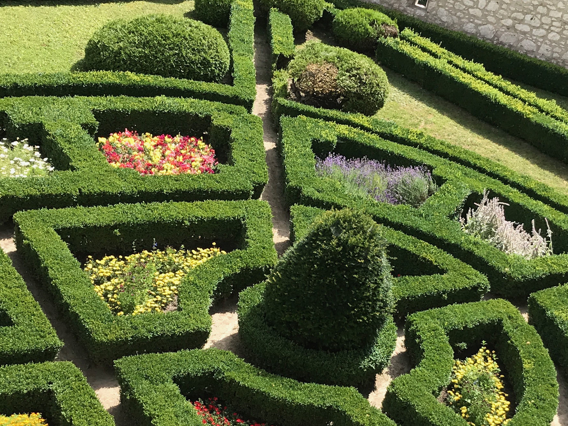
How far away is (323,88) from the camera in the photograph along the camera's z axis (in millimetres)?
13777

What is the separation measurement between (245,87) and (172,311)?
534cm

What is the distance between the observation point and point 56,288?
896 centimetres

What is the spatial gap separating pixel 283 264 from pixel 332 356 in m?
1.03

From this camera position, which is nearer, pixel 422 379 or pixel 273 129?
pixel 422 379

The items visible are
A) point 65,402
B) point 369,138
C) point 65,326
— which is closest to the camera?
point 65,402

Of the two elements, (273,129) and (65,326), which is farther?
(273,129)

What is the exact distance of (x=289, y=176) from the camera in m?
11.4

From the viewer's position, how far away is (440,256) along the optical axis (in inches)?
411

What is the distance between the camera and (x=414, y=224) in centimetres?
1089

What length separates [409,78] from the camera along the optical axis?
16119 mm

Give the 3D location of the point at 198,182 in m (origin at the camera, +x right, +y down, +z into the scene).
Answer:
(-1.01, -0.36, 10.91)

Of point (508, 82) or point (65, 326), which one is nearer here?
point (65, 326)

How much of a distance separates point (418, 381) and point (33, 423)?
11.5 ft

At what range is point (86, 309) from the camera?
8654mm

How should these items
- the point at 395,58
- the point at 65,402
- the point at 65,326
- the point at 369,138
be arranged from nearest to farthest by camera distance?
the point at 65,402
the point at 65,326
the point at 369,138
the point at 395,58

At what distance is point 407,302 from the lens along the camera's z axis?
9.70 m

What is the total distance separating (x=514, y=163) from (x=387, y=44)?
3598mm

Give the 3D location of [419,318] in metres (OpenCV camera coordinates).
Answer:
(1.42, 1.11, 9.35)

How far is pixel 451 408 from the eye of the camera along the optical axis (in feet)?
27.7

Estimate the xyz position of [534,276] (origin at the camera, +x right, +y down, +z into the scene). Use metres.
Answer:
(2.96, 0.74, 10.46)

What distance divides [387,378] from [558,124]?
275 inches

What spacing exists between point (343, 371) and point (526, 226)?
14.8 feet
